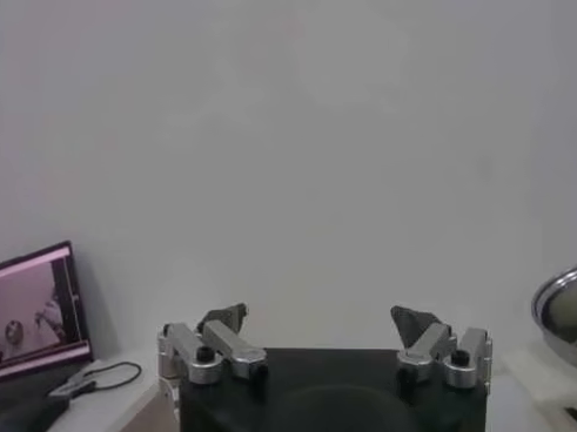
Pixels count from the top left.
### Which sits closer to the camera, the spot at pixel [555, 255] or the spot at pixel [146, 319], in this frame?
the spot at pixel [555, 255]

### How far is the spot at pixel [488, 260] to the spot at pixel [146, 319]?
around 65.6 cm

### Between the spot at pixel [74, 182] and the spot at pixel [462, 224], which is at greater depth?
the spot at pixel [74, 182]

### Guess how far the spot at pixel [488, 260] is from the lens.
around 62.1 cm

